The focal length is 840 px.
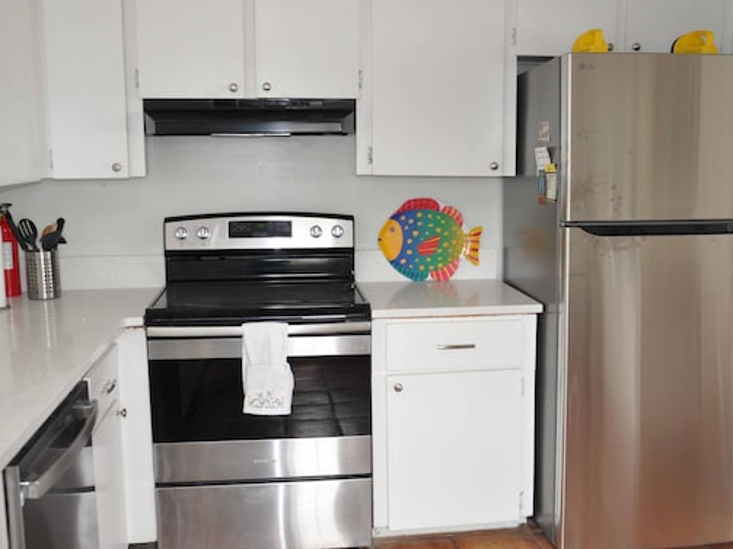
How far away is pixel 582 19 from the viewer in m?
3.07

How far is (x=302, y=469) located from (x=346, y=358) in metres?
0.41

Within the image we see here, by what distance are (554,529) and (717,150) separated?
4.53 ft

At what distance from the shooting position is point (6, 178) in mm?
2539

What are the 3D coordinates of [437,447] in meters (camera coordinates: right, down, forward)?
(0.25, 0.61, 2.91)

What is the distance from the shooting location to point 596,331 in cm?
271

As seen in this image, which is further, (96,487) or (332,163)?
(332,163)

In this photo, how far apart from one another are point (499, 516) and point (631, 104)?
1.50 metres

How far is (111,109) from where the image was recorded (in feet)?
9.74

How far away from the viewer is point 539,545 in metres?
2.94

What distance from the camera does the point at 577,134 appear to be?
2620mm

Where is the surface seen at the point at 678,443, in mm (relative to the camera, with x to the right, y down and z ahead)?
(1053, 571, 2787)

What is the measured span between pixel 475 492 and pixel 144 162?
1.67 metres

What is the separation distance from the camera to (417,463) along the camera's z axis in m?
2.91

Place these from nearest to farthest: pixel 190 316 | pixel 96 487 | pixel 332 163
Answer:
pixel 96 487 < pixel 190 316 < pixel 332 163

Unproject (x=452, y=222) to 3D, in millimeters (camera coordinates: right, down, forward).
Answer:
(355, -217, 3453)

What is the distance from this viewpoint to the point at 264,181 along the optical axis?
336 cm

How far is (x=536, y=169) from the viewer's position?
2904mm

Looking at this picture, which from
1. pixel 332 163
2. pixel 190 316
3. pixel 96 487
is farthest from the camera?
pixel 332 163

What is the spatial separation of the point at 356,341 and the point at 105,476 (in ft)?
2.90

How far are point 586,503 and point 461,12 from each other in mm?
1783

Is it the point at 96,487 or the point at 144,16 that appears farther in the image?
the point at 144,16

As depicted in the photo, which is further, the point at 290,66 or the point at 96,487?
the point at 290,66
